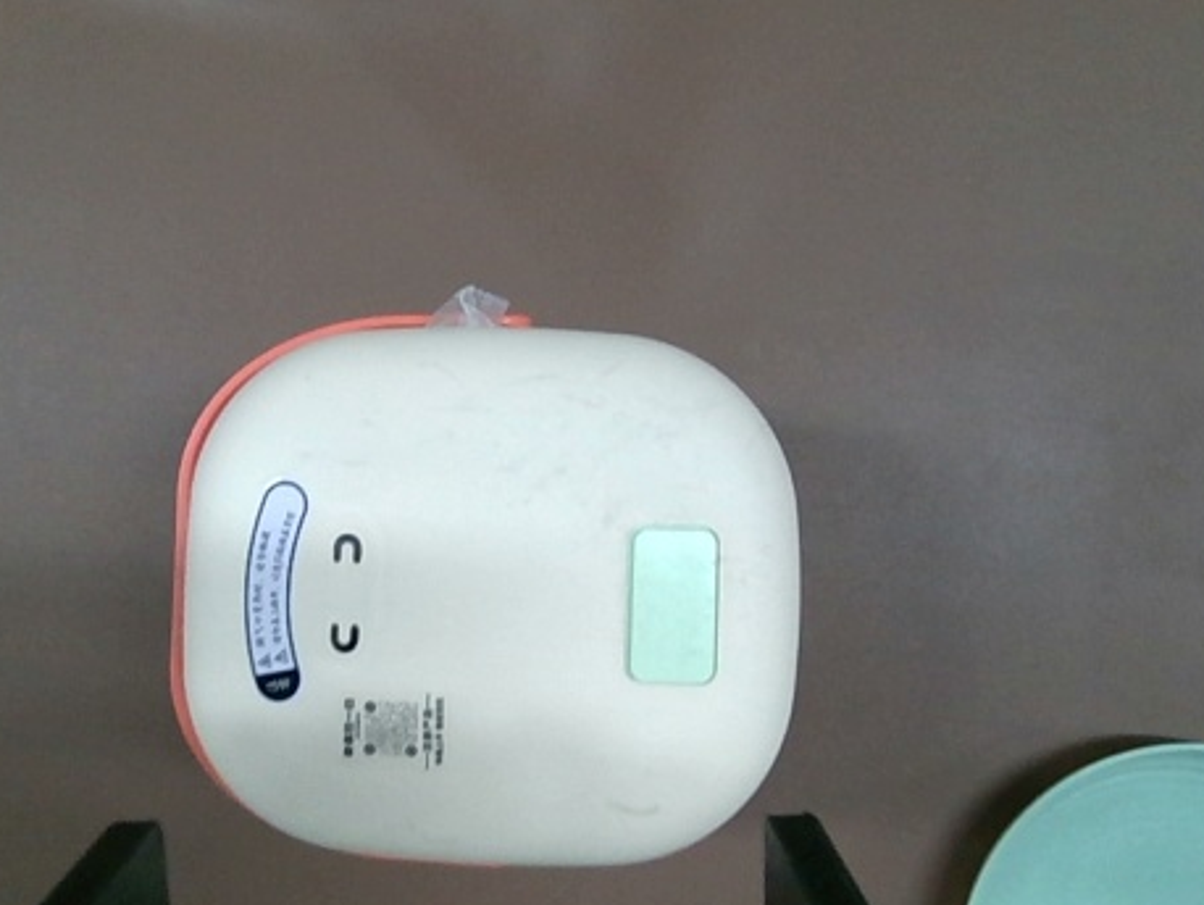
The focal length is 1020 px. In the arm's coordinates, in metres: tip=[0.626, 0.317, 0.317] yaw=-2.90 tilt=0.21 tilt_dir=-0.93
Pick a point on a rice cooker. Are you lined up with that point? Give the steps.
Rice cooker: at (490, 593)
Where the gripper would land: (548, 677)
Gap right in the image ≈ -0.017 m
Gap up in the image ≈ 0.024 m
Image right, in the arm's axes = (cos(yaw), sin(yaw)) = (cos(-2.90), sin(-2.90)) = (-0.971, -0.239)
Image up, in the arm's axes = (-sin(yaw), cos(yaw)) = (0.239, -0.971)
Move = gap right × image right + gap up × image up = -0.017 × (-0.971, -0.239) + 0.024 × (0.239, -0.971) = (0.022, -0.019) m
Target = tip + move = (0.626, 0.317) + (0.022, -0.019) = (0.648, 0.298) m
Length of the move = √(0.022² + (-0.019)²) = 0.029 m
Lined up (within 0.02 m)? 0.029 ≥ 0.02, so no
